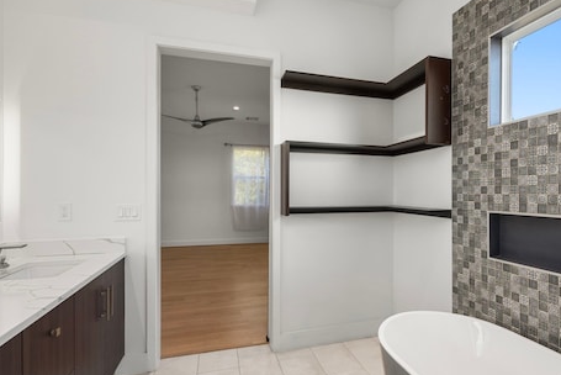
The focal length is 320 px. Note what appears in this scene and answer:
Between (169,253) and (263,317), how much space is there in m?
3.91

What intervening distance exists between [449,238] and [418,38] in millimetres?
1608

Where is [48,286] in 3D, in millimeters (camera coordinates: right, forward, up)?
(-1037, 1545, -451)

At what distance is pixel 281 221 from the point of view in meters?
2.62

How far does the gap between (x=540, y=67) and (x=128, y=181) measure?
266 centimetres

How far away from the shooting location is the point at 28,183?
225 centimetres

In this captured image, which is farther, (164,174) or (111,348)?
(164,174)

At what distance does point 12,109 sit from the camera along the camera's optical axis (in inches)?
88.2

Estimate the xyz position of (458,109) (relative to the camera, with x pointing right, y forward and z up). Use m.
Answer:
(1.19, 2.02, 0.52)

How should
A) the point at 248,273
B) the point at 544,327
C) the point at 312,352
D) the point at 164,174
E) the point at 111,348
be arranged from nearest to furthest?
the point at 544,327, the point at 111,348, the point at 312,352, the point at 248,273, the point at 164,174

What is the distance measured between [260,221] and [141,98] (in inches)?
210

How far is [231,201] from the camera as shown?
7429 mm

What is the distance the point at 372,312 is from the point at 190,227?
17.8ft

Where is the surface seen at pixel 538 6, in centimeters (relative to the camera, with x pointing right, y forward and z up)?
(133, 153, 93)

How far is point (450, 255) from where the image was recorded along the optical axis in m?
2.10

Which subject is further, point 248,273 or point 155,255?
point 248,273

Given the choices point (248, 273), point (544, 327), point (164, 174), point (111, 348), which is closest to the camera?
point (544, 327)

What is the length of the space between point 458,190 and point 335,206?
99 centimetres

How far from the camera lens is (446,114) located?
6.79 feet

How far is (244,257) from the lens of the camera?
20.4ft

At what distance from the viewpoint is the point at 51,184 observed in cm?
227

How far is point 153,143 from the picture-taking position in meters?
2.40

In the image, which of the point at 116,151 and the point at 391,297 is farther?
the point at 391,297
